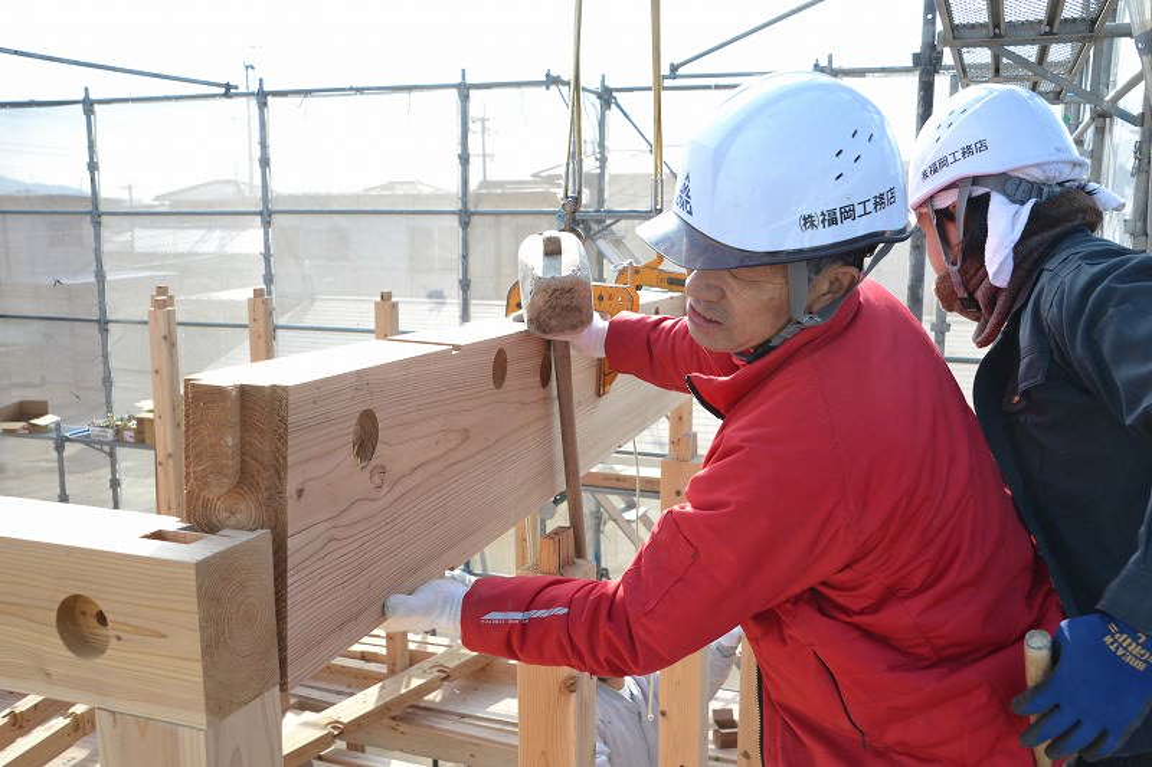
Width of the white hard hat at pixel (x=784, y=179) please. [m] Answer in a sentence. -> For the white hard hat at pixel (x=784, y=179), the width is 0.220m.
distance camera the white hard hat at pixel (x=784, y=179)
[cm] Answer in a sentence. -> The distance between the lens and the white hard hat at pixel (x=784, y=179) is 154.2cm.
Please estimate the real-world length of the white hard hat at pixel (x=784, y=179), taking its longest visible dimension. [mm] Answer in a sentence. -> At full length, the white hard hat at pixel (x=784, y=179) measures close to 326mm.
